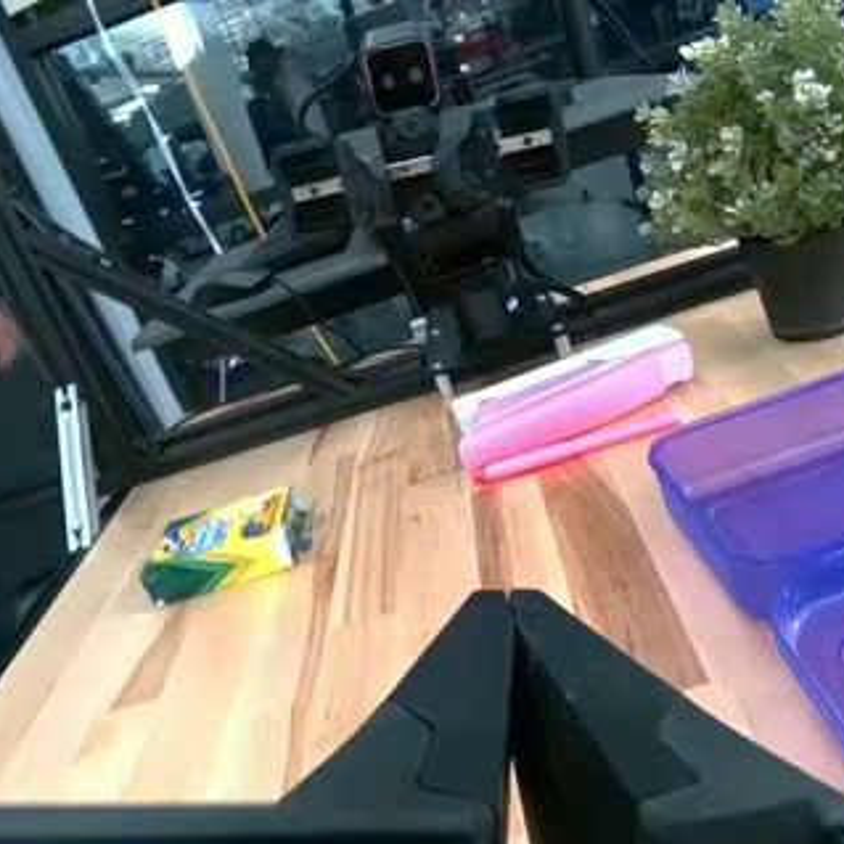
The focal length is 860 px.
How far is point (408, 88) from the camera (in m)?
0.552
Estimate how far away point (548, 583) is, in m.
0.438
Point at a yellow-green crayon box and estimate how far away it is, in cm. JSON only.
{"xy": [234, 543], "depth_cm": 55.1}
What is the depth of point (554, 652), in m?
0.084
